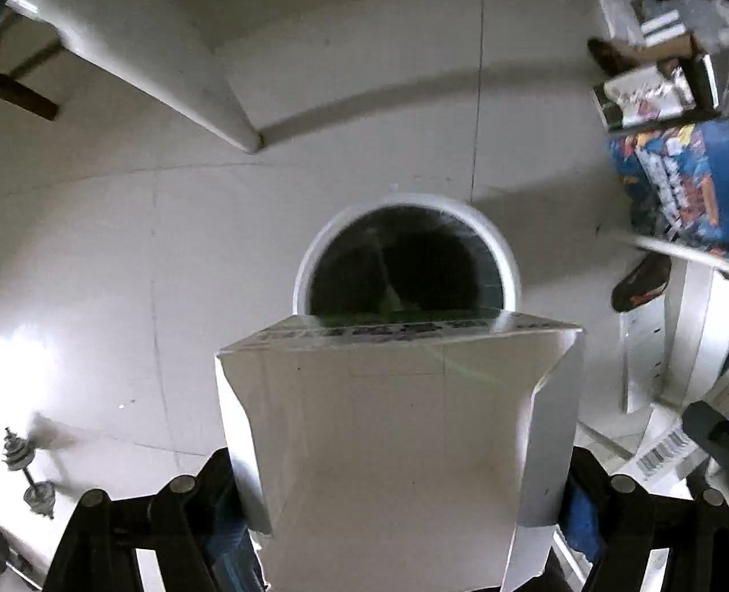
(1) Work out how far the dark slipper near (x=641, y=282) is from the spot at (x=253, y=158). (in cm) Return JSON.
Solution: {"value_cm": 91.0}
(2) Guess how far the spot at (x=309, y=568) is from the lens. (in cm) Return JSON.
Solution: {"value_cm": 8.0}
